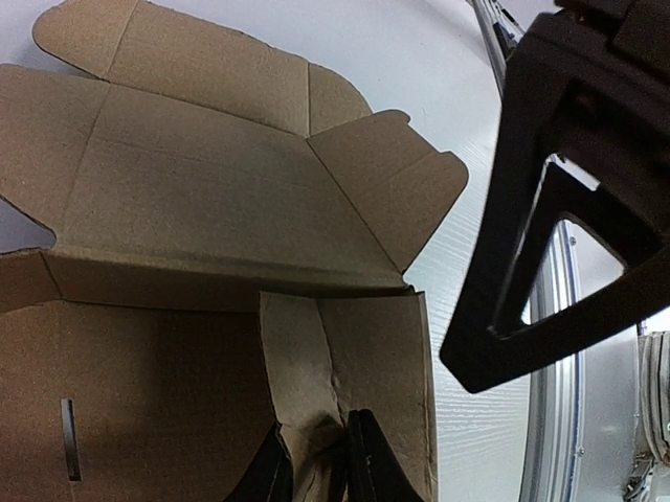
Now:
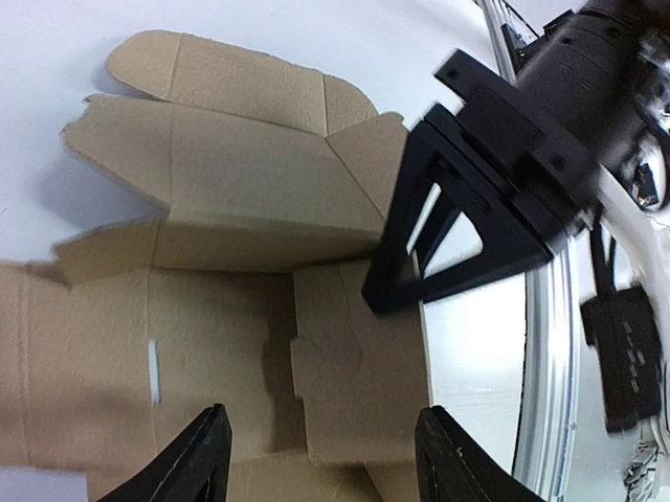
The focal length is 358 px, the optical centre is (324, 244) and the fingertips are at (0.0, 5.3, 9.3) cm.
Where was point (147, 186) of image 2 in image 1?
[25, 199]
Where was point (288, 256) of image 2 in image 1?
[249, 296]
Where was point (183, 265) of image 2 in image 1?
[104, 300]
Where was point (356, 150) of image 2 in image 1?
[347, 155]
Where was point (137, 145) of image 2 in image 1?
[39, 133]
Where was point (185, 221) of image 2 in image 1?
[81, 254]
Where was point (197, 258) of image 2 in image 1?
[121, 294]
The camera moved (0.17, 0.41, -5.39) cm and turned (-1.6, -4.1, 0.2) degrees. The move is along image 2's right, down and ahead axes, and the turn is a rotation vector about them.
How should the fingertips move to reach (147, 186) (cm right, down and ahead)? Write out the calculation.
Match in image 1: (25, 199)
Lens distortion: too large to triangulate
Estimated depth: about 12.1 cm
Right of the camera: about -6.6 cm
Down from the camera: about -2.2 cm
Offset = (right, down, depth) - fingertips = (-6.6, -2.2, 12.1) - (0.0, 5.3, 9.3) = (-6.6, -7.5, 2.8) cm
Between the fingers? no
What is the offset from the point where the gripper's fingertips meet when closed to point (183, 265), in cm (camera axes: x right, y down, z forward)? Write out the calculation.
Match in image 1: (104, 300)
Lens distortion: too large to triangulate
Estimated depth: about 16.2 cm
Right of the camera: about -6.8 cm
Down from the camera: about 1.0 cm
Offset = (right, down, depth) - fingertips = (-6.8, 1.0, 16.2) - (0.0, 5.3, 9.3) = (-6.8, -4.3, 6.9) cm
Between the fingers? no
